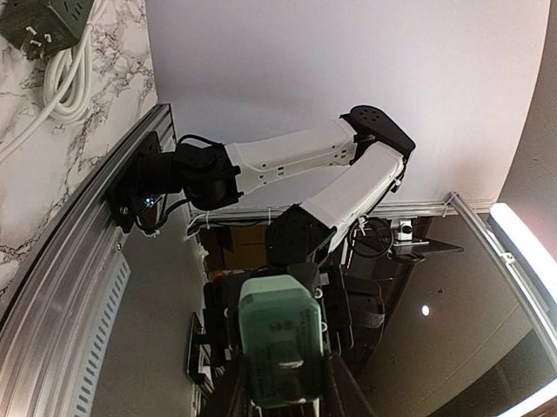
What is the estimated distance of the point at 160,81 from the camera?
51.2 cm

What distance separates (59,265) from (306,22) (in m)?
0.545

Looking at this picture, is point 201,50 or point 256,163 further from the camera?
point 201,50

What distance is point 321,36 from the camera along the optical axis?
49.1cm

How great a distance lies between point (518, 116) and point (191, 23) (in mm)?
841

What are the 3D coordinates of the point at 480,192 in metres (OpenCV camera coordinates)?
(0.600, -0.067, 0.759)

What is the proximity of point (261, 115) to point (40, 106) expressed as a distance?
0.448 metres

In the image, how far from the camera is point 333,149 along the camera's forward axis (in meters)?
0.412

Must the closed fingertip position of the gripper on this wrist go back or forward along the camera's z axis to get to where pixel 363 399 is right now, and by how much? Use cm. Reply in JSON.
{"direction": "back", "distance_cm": 2.9}

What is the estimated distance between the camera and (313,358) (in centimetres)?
8.8

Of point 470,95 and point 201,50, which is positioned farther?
point 470,95

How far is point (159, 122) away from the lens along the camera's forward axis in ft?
1.647

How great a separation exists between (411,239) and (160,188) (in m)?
0.655

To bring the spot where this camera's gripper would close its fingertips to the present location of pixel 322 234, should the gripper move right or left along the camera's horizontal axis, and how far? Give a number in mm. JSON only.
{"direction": "right", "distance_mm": 39}

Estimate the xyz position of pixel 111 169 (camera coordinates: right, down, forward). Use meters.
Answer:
(-0.220, -0.057, 0.329)

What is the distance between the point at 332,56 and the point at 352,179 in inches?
12.29

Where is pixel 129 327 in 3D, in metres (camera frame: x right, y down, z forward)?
(-0.208, 0.151, 0.338)

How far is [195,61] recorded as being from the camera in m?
0.499

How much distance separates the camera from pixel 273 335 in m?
0.087

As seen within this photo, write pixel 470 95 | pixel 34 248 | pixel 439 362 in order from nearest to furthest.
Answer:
pixel 34 248 < pixel 470 95 < pixel 439 362

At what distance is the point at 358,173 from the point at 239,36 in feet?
1.158

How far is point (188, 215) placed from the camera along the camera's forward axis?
69.1 cm

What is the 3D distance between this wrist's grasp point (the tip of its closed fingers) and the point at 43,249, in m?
0.232

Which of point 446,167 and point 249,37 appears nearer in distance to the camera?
point 249,37

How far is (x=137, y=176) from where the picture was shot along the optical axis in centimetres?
37.7

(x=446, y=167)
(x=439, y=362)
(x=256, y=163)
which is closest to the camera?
(x=256, y=163)

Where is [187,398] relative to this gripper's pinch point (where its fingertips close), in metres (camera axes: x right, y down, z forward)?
(-0.205, 0.335, 0.423)
